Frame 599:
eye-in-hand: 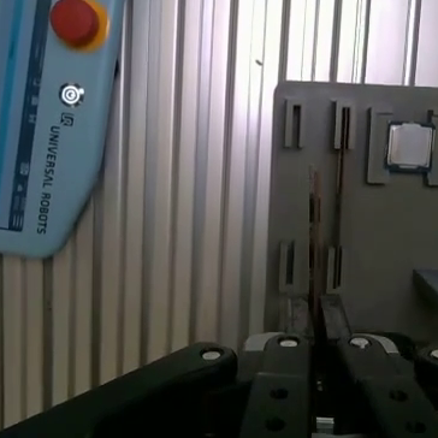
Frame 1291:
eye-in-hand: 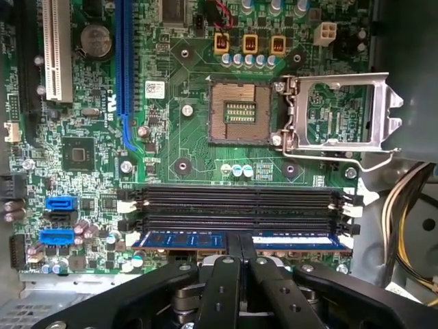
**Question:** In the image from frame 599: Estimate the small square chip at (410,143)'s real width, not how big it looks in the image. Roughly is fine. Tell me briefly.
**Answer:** I'd estimate 0.03 m.

